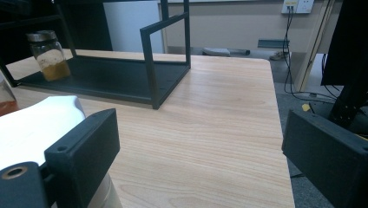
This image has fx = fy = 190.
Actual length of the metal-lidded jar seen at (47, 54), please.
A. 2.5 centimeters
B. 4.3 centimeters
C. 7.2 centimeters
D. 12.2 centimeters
D
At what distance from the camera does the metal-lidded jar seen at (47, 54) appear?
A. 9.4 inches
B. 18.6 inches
B
